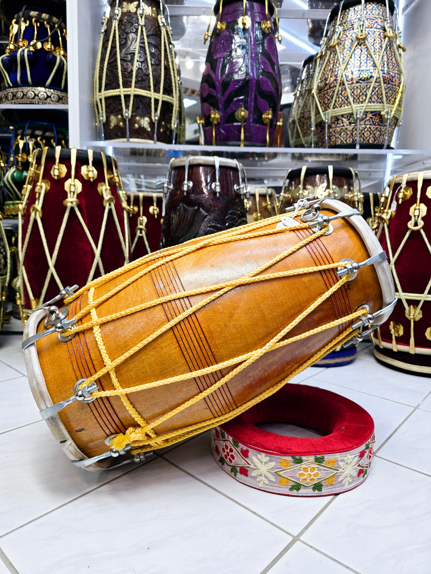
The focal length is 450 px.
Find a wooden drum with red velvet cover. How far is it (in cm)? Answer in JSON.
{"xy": [69, 223], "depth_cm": 95.0}
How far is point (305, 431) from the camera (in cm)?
77.0
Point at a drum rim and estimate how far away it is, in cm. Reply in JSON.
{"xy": [46, 398], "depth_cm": 56.8}
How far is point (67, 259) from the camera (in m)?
0.978
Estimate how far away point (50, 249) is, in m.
0.971
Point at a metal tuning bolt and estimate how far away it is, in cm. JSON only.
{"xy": [76, 396], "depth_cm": 55.7}
